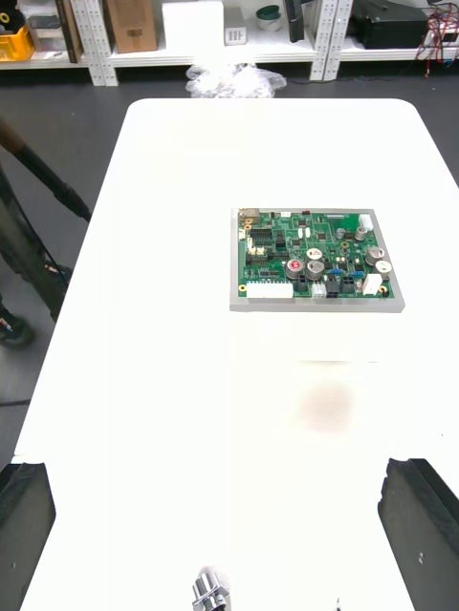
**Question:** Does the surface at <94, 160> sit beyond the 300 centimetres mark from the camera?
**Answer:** No

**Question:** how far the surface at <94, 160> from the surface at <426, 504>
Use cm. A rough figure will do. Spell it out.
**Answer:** Two hundred seven centimetres

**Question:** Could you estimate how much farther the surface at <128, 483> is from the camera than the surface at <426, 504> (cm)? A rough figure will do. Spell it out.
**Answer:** Thirty-seven centimetres

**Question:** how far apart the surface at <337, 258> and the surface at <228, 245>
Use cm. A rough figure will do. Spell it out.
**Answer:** Twenty-five centimetres

